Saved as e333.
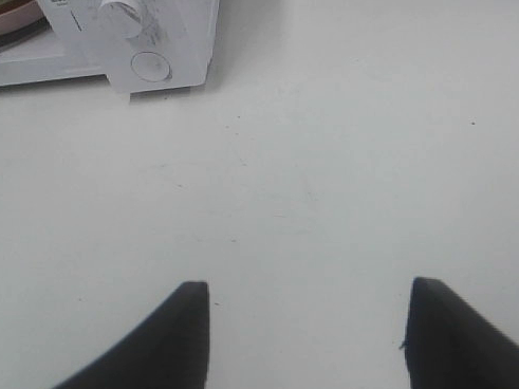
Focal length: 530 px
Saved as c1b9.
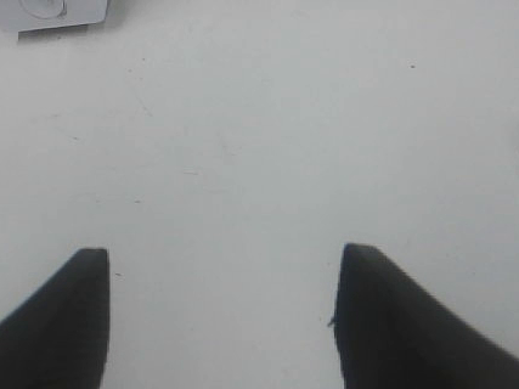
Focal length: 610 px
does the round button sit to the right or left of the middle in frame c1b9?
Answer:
left
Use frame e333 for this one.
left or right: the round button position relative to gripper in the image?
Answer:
left
